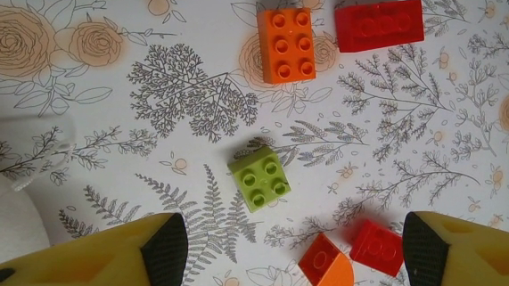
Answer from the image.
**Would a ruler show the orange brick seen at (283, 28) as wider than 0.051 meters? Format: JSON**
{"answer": false}

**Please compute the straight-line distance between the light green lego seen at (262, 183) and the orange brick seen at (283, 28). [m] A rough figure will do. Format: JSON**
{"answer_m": 0.10}

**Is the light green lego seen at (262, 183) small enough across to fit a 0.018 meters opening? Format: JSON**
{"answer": false}

